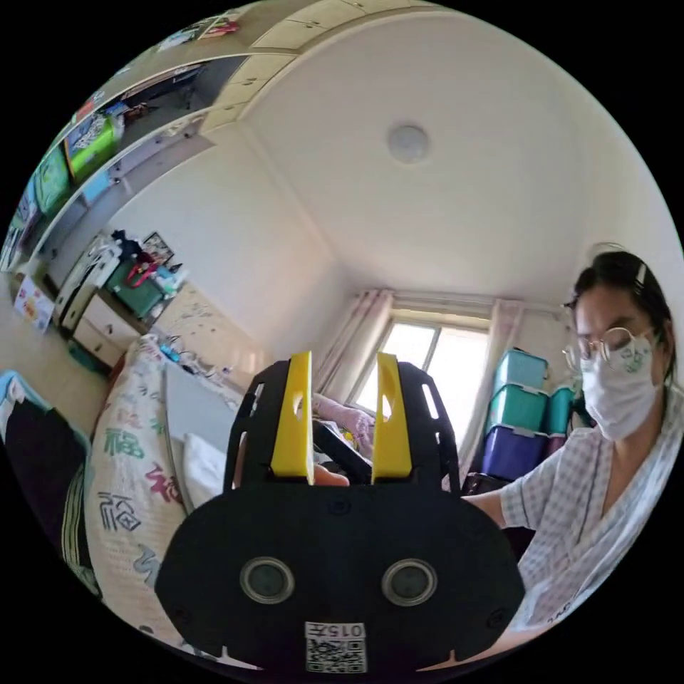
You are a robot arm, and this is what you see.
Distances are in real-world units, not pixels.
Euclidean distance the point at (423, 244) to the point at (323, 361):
8.4 ft
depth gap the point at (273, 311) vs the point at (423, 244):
1.8 ft
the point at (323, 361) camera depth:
11.8 ft
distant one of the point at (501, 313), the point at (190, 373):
the point at (501, 313)
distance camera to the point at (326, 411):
7.9 ft
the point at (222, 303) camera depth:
8.0 ft
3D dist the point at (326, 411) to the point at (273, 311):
5.9 ft
